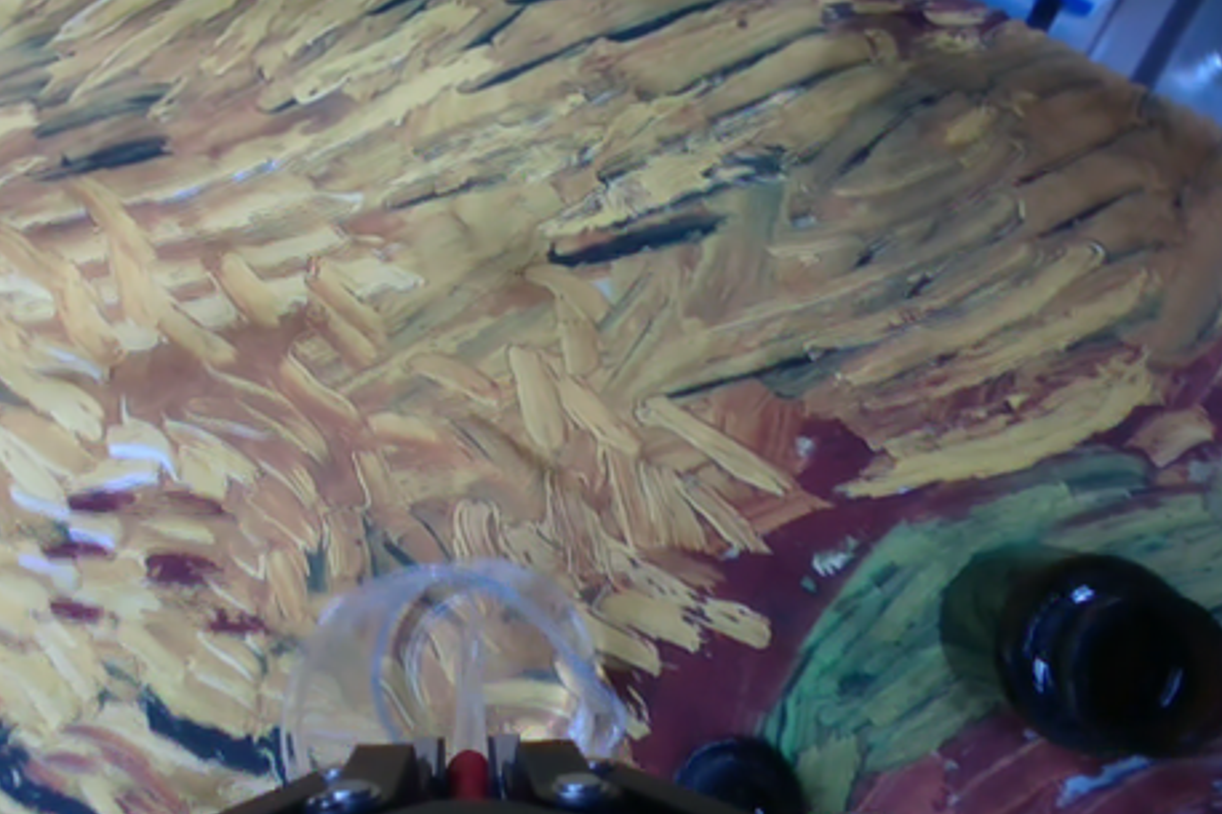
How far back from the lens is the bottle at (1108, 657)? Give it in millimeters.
The bottle at (1108, 657) is at a depth of 311 mm.
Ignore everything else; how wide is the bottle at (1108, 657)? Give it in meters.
Width-wise, the bottle at (1108, 657) comes in at 0.058 m.
